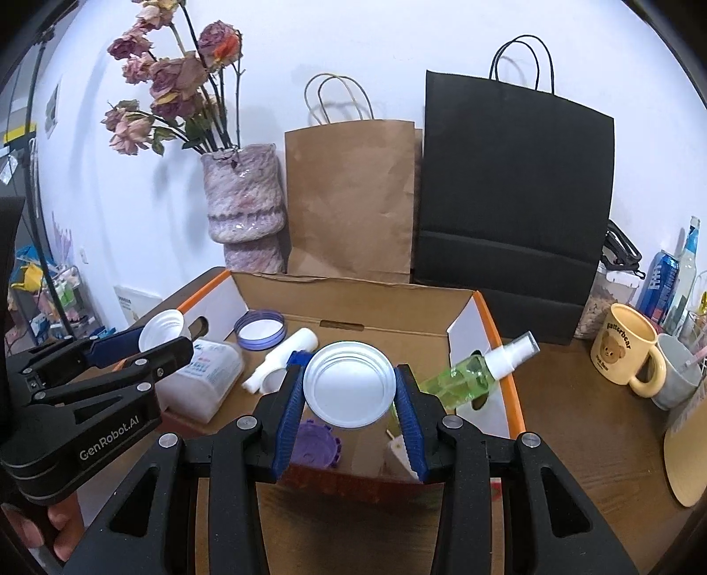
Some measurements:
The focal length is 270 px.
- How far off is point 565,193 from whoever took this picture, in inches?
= 8.6
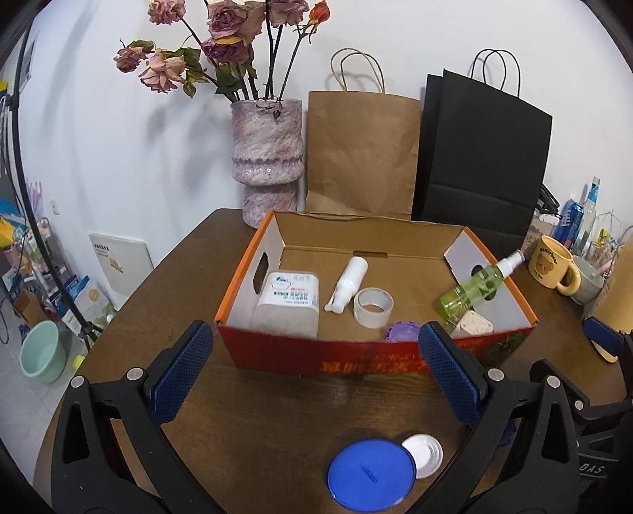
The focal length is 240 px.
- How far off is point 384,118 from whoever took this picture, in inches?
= 14.0
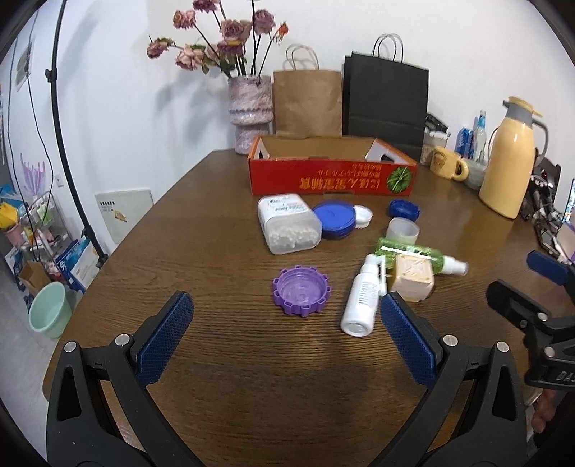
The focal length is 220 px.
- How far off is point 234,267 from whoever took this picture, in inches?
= 9.7
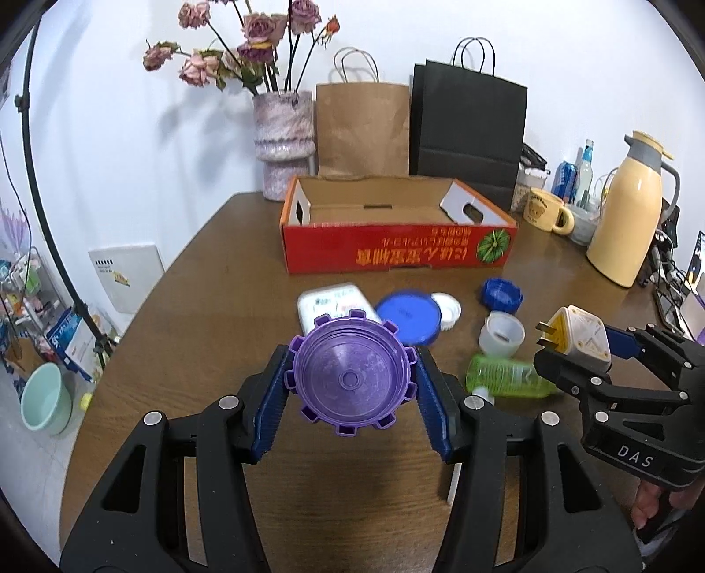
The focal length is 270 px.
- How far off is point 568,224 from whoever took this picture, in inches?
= 17.9
